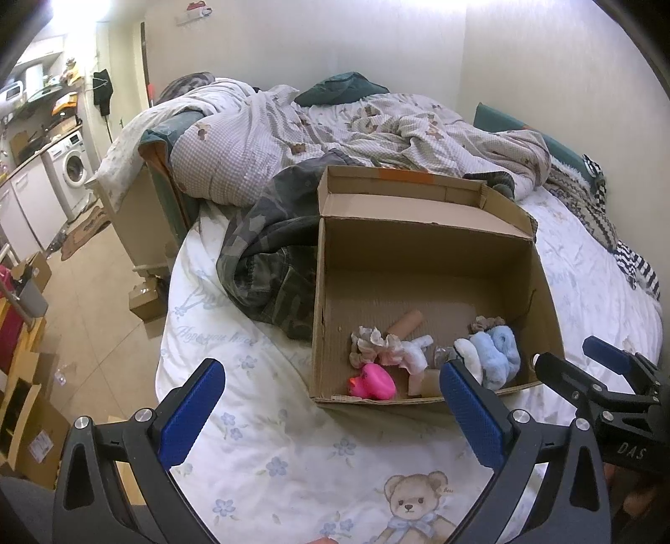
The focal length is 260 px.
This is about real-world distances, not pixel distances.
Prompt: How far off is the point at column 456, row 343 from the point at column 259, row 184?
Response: roughly 42.2 cm

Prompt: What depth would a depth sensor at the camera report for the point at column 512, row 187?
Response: Close to 34.7 cm.

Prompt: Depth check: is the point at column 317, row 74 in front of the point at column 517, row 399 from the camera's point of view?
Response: No.

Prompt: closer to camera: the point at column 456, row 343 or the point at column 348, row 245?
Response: That's the point at column 456, row 343.

